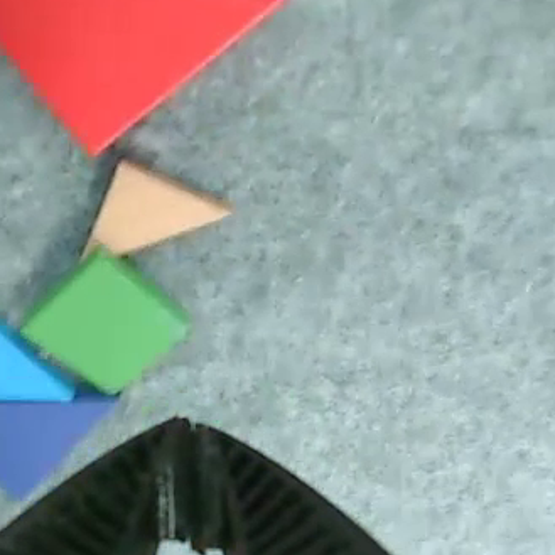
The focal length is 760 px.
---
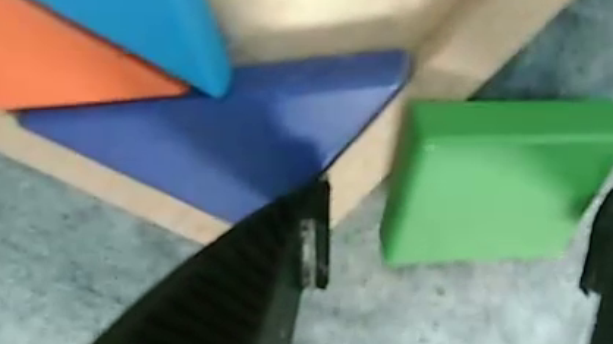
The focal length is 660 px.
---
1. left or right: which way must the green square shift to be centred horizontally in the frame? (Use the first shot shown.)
right
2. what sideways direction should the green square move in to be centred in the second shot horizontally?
left
